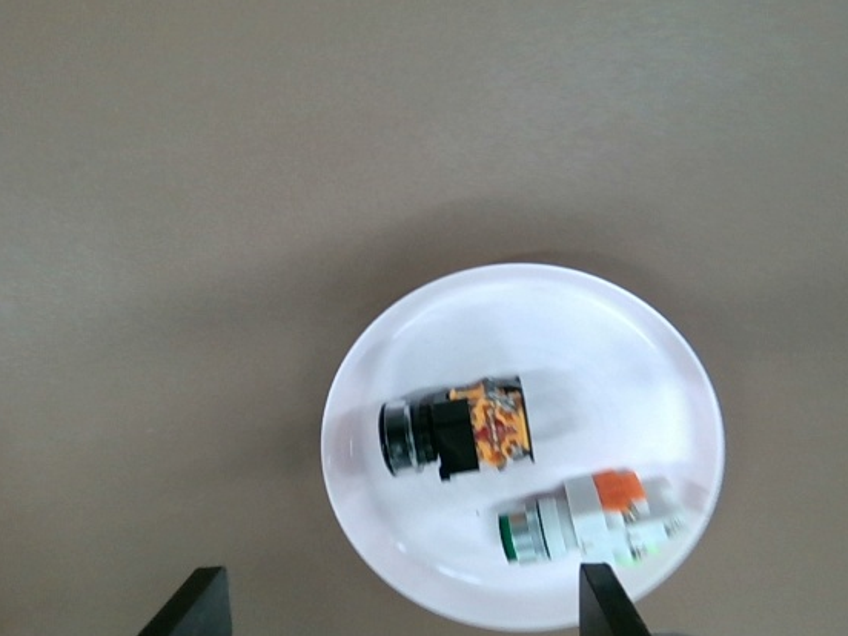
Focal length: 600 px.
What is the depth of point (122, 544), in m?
0.331
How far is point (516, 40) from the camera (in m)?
0.244
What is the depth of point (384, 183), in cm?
26.5
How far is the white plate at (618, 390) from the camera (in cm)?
28.0
